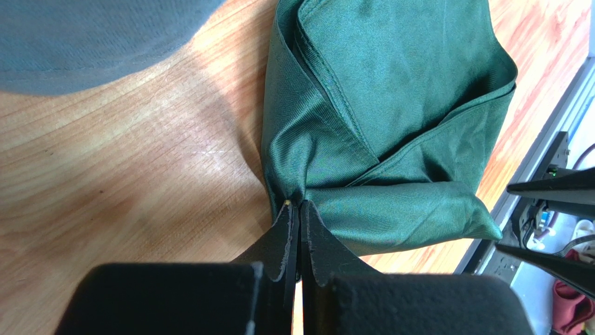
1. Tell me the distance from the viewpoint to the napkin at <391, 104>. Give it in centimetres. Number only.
19.6
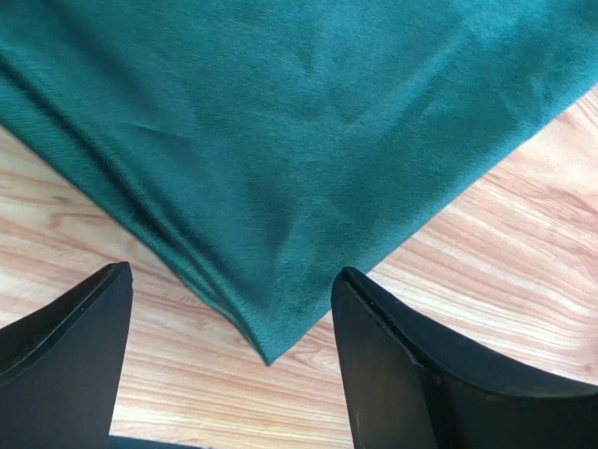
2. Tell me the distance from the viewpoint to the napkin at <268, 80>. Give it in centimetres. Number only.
15.7
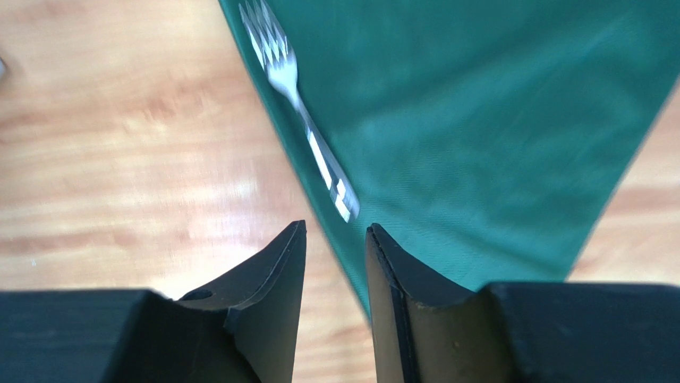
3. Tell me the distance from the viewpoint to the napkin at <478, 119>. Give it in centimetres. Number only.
26.0
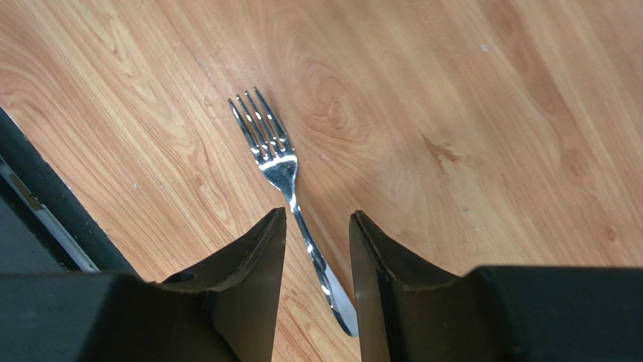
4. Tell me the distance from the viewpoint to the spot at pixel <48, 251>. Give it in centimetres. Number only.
21.3
